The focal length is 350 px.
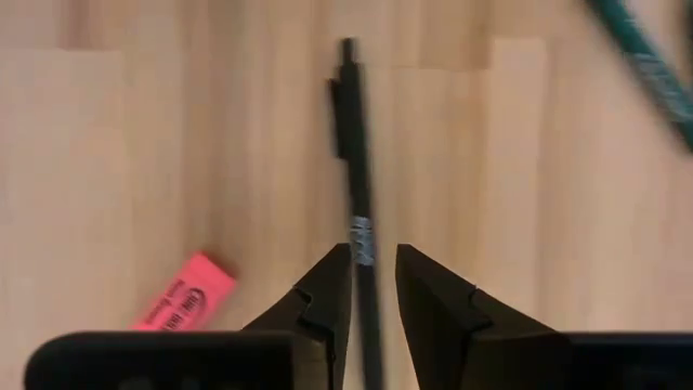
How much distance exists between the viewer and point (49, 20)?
0.425ft

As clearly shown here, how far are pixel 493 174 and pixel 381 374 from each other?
0.09 meters

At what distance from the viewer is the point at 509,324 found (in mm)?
62

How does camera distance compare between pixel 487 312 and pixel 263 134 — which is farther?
pixel 263 134

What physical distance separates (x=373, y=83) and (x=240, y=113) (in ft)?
0.17

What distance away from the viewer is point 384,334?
142mm

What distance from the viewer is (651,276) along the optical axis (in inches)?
5.61

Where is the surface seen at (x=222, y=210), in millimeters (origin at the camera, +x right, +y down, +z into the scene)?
(-47, 5, 137)

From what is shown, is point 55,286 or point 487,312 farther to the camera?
point 55,286

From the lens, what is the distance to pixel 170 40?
5.15 inches

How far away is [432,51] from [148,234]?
0.13 meters

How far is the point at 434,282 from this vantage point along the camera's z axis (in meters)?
0.08

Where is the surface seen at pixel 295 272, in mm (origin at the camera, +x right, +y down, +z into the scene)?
(-19, 29, 139)

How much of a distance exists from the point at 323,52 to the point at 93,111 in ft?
0.29

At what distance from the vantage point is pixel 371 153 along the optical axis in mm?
136

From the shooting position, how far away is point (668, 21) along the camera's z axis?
0.438 feet
